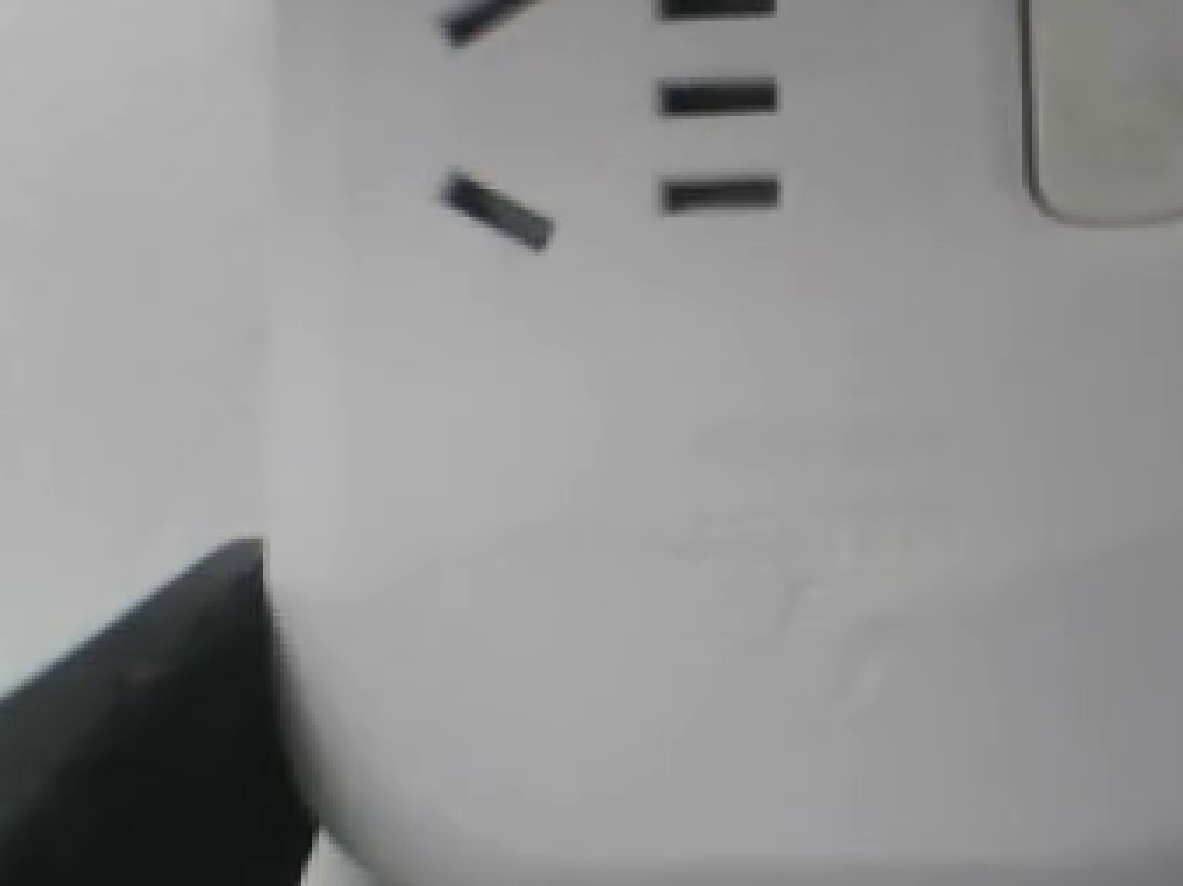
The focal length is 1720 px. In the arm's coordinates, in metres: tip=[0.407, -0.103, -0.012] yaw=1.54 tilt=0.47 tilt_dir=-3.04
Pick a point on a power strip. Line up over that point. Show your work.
Power strip: pixel (834, 393)
Where the gripper would land: (850, 739)
Gap right in the image ≈ 0.000 m
Gap up in the image ≈ 0.023 m
Image right, in the arm's axes = (cos(yaw), sin(yaw)) = (cos(1.54), sin(1.54)) = (0.031, 1.000)
Image up, in the arm's axes = (-sin(yaw), cos(yaw)) = (-1.000, 0.031)
Move = gap right × image right + gap up × image up = 0.000 × (0.031, 1.000) + 0.023 × (-1.000, 0.031) = (-0.023, 0.001) m
Target = tip + move = (0.407, -0.103) + (-0.023, 0.001) = (0.384, -0.102) m
Length of the move = √((-0.023)² + 0.001²) = 0.023 m
Lined up before moving (within 0.02 m)? 0.023 ≥ 0.02, so no
